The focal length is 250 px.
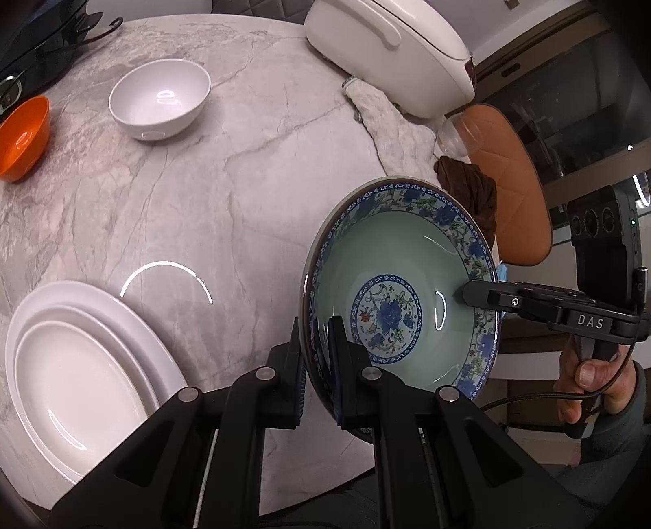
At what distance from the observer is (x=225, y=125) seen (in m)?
0.258

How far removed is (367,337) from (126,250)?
8.76 inches

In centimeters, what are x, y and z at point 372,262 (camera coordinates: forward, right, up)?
(15.1, 3.2, 0.0)

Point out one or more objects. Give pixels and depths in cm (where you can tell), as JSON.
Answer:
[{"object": "white appliance", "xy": [391, 45]}, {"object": "patterned bowl", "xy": [401, 293], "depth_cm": 16.0}, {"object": "marble table", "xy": [228, 175], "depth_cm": 24.9}]

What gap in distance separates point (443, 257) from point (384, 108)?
0.294 meters

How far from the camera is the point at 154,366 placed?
0.544ft

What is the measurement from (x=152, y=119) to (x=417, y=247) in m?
0.314

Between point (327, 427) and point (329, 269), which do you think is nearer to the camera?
point (329, 269)

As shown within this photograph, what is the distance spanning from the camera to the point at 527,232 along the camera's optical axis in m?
0.498

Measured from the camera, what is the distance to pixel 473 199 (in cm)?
37.6

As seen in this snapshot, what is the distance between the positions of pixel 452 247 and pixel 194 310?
8.74 inches

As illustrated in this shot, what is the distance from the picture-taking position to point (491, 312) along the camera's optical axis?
0.147 m

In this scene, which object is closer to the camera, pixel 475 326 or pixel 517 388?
pixel 475 326

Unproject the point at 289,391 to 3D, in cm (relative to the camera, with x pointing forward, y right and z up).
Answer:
(7.1, -0.9, -4.1)

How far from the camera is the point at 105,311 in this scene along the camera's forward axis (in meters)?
0.152

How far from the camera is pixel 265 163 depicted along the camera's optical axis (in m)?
0.272

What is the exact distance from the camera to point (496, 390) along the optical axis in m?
1.628

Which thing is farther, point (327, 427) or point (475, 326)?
point (327, 427)
